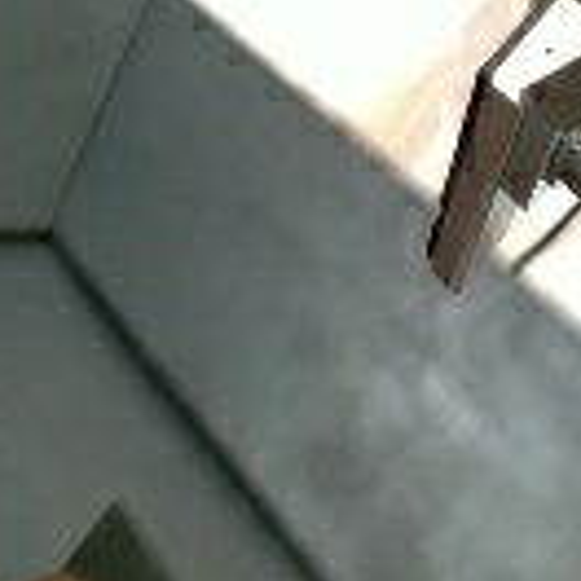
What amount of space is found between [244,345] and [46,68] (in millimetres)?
215

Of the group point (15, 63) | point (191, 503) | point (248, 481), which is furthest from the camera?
point (15, 63)

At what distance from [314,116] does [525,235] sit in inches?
7.33

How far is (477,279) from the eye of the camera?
46.6 centimetres

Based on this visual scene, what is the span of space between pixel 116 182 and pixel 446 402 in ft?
0.855

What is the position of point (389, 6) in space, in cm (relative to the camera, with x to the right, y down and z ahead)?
(8.9, -19.2, 61.2)

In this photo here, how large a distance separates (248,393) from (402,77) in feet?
0.931

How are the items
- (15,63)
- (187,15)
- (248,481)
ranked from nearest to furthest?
(248,481) < (15,63) < (187,15)

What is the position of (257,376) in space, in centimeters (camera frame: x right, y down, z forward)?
(-2.1, 4.0, 43.8)

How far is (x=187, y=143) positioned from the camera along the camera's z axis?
0.517m

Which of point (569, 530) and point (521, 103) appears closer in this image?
point (521, 103)

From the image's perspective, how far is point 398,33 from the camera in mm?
608

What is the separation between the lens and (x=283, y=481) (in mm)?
411

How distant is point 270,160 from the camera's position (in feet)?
1.670

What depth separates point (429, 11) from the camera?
0.597m

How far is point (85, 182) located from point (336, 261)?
193 mm

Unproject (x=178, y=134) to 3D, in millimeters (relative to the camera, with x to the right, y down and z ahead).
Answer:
(-86, -90, 520)

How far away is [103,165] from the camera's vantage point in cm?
51.1

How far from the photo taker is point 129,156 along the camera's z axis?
20.26 inches

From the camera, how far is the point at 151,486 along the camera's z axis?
0.378 metres

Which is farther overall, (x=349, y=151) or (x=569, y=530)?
(x=349, y=151)

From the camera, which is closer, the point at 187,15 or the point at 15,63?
the point at 15,63

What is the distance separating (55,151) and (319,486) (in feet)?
0.861
